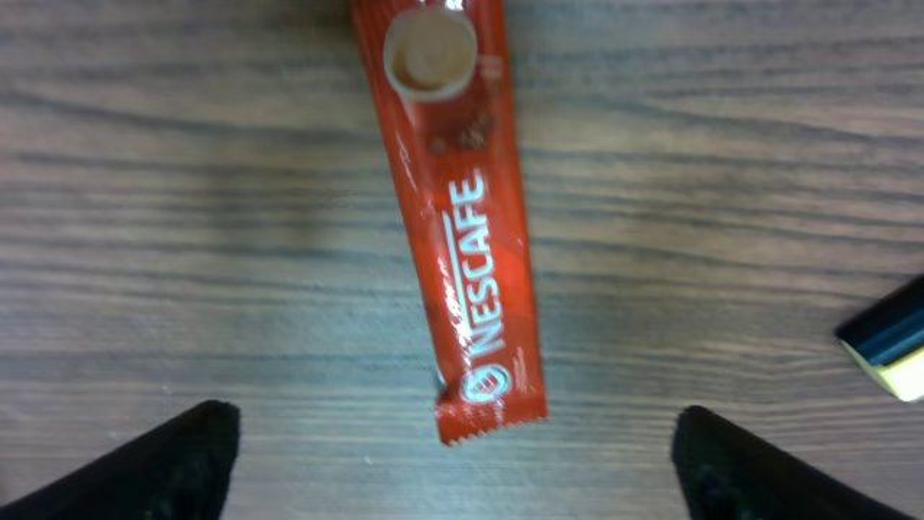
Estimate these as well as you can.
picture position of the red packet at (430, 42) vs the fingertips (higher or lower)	higher
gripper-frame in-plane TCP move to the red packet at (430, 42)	0.5 centimetres left, 7.1 centimetres up
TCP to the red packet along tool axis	2.8 centimetres
